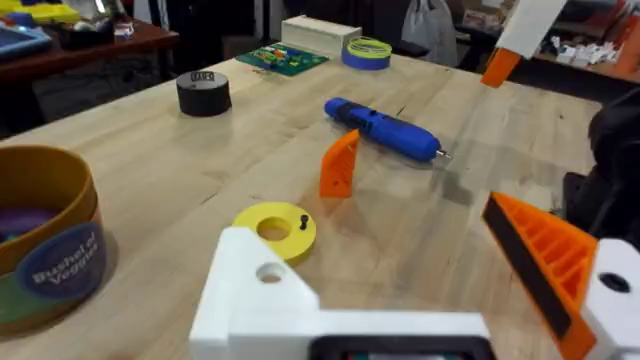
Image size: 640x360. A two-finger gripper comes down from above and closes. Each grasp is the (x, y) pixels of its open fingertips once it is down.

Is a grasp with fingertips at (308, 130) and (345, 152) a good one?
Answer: No

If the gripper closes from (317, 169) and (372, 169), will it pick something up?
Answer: No

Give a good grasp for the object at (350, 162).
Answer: [[315, 155], [366, 157]]

